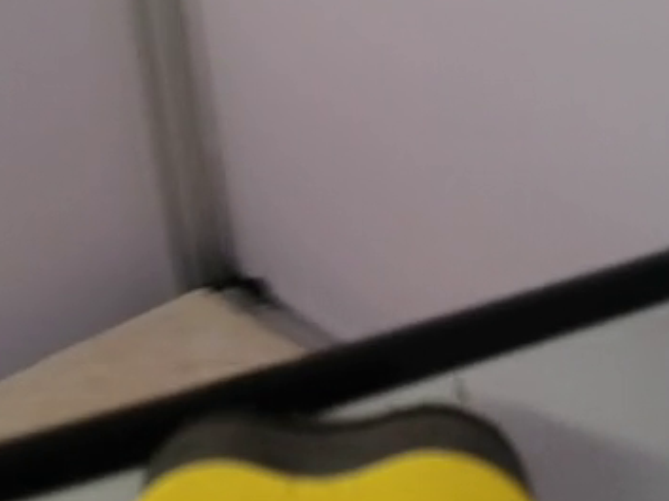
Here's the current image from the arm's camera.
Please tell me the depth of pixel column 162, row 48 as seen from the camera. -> roughly 64.8 centimeters
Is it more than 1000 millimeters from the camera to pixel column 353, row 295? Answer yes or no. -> no
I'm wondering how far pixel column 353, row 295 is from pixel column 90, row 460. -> roughly 52.9 centimeters
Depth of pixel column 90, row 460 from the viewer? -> roughly 9.1 centimeters
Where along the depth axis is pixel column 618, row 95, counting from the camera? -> roughly 40.6 centimeters
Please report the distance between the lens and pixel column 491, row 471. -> roughly 7.3 centimeters
